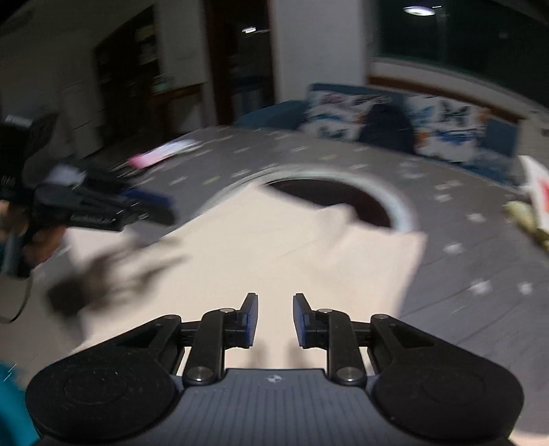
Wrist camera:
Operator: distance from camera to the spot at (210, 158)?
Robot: 22.6 in.
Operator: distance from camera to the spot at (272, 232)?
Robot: 13.1 in.
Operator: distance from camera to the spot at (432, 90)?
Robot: 62.6 in.
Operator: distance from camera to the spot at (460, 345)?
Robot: 6.9 in.
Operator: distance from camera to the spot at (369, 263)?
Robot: 10.8 in.
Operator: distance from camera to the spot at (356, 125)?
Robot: 62.4 in.
